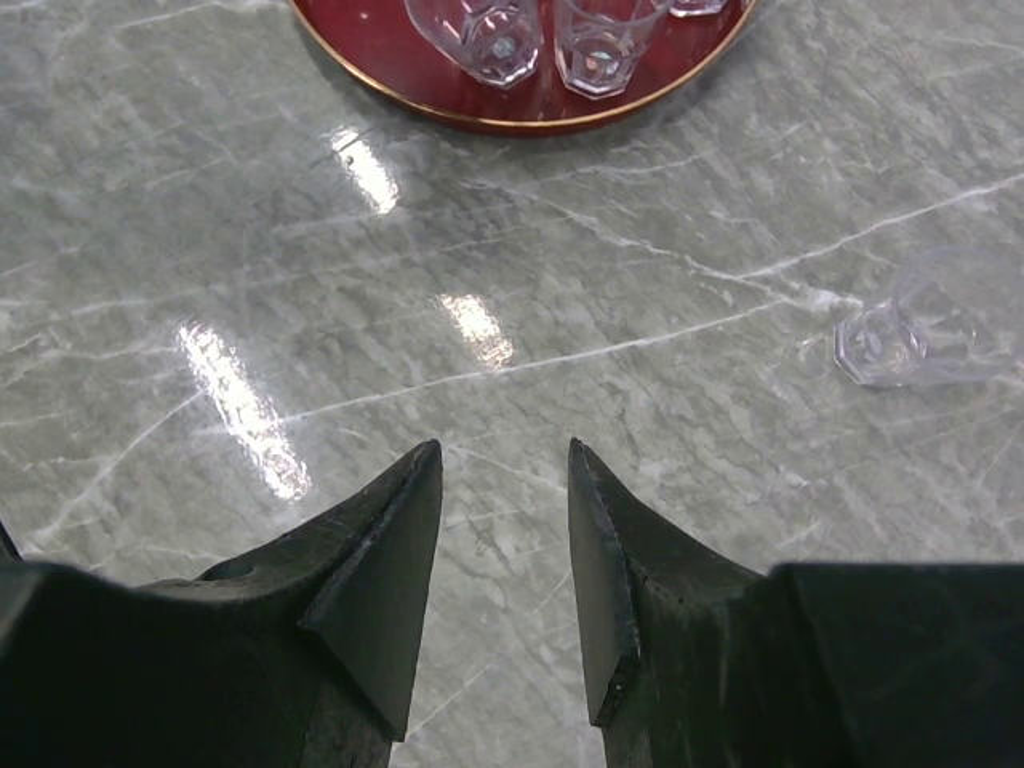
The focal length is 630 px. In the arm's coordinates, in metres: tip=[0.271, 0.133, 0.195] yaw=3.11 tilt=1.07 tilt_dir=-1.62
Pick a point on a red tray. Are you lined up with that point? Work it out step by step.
Red tray: at (372, 39)
Going straight down, the gripper lands at: (505, 485)
Offset right in the picture ≈ -0.082 m
Offset up in the picture ≈ 0.262 m
Picture right, in the arm's axes = (cos(yaw), sin(yaw)) = (cos(3.11), sin(3.11)) = (-1.000, 0.032)
Picture up, in the arm's axes = (-sin(yaw), cos(yaw)) = (-0.032, -1.000)
Move = offset right * picture right + offset up * picture up = -0.082 * (-1.000, 0.032) + 0.262 * (-0.032, -1.000) = (0.074, -0.265) m
Target = tip + move = (0.271, 0.133) + (0.074, -0.265) = (0.345, -0.132) m
Length of the move = sqrt(0.074^2 + (-0.265)^2) = 0.275 m
Lined up (within 0.02 m)? 0.275 >= 0.02, so no
